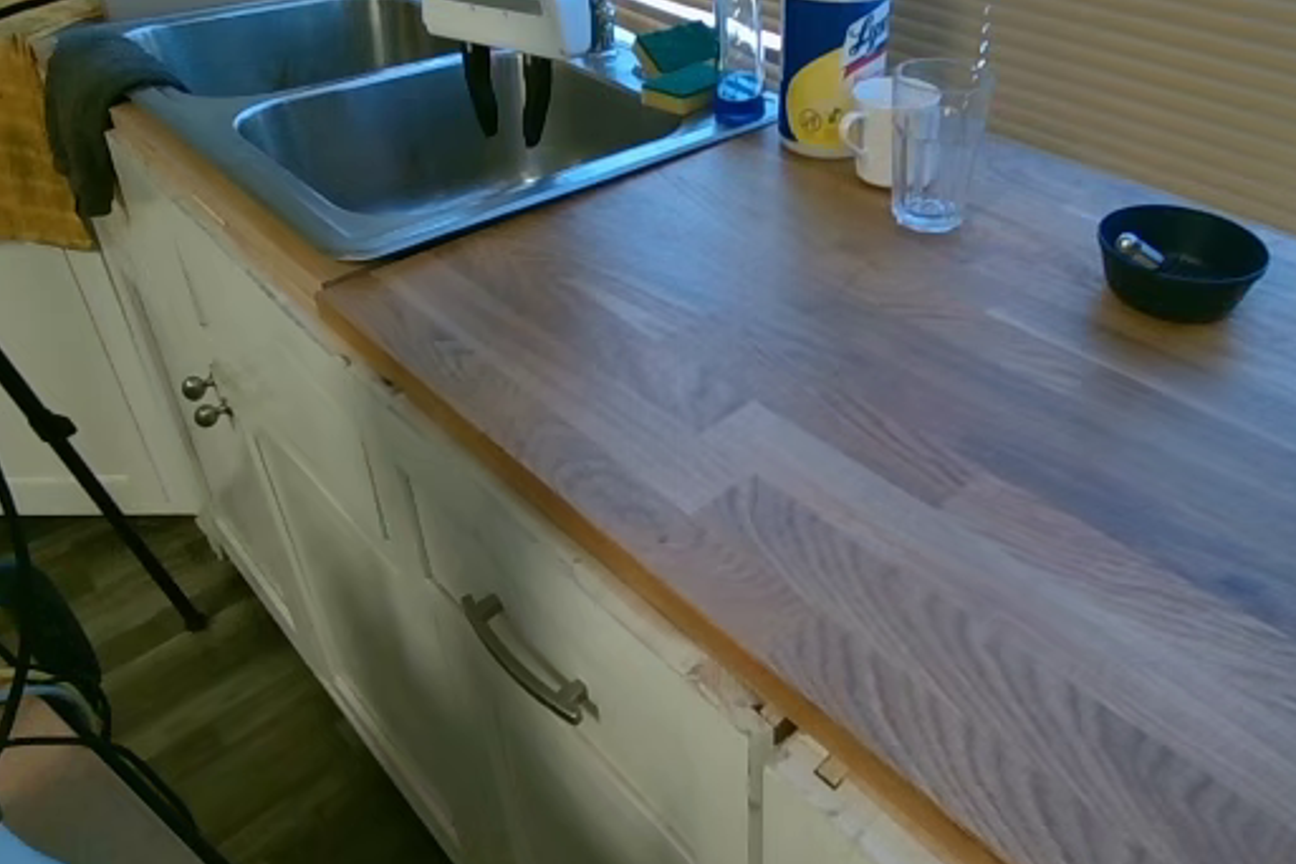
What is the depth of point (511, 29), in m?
0.952
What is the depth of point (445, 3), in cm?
99.3
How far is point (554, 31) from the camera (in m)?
0.920
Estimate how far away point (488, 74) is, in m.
1.013
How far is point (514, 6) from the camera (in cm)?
94.3
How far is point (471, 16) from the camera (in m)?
0.978
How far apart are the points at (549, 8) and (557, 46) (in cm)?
3.5
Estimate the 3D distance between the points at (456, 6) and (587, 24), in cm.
15.1
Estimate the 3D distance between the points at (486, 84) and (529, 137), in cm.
7.3
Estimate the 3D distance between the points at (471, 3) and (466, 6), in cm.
0.8
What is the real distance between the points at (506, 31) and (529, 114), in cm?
8.2
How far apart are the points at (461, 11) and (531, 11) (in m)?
0.100
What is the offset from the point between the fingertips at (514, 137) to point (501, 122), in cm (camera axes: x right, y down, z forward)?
-1.7, -1.8, 1.3
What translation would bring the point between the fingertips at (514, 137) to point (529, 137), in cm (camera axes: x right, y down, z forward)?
2.2, 0.5, -2.8
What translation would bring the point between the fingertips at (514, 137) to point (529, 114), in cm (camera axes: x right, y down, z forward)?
2.5, -1.6, -4.0
